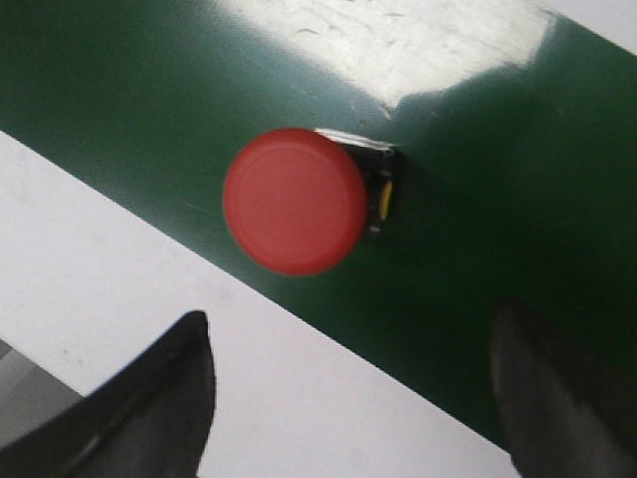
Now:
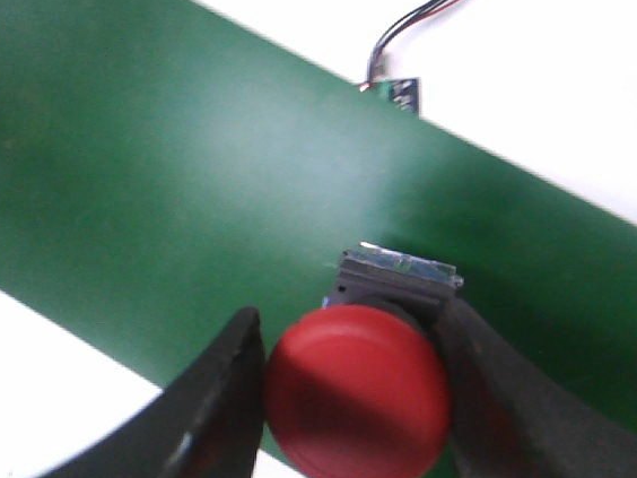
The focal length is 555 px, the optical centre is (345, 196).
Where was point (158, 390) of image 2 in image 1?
[212, 284]
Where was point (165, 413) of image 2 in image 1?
on the gripper
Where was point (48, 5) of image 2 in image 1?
out of view
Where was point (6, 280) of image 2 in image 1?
[66, 159]
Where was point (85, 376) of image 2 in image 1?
[137, 267]
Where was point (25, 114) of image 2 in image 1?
out of view
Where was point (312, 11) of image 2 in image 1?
out of view
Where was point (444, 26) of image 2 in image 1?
out of view
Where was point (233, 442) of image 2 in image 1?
on the gripper
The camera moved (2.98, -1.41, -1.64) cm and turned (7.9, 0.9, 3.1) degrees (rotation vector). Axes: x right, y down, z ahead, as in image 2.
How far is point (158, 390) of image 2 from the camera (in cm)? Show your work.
Match in image 1: (212, 284)
Lens distortion: small
With the camera's turn undone = (212, 284) rotated by (-7.9, -0.9, -3.1) degrees = (205, 373)
Shift in x = 205 - 158 = 47 px
Pixels from centre = 205 - 345 = -140 px
Depth = (focal length · move right - pixels from centre · move ahead) / shift = (555 · 2.98 - (-140) · (-1.64)) / 47 = (1653.9 - 229.6) / 47 = 1424.3 / 47 = 30.3 cm
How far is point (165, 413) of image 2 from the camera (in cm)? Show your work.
Match in image 1: it moves with the camera, so can't triangulate
Depth ≈ 7.6 cm
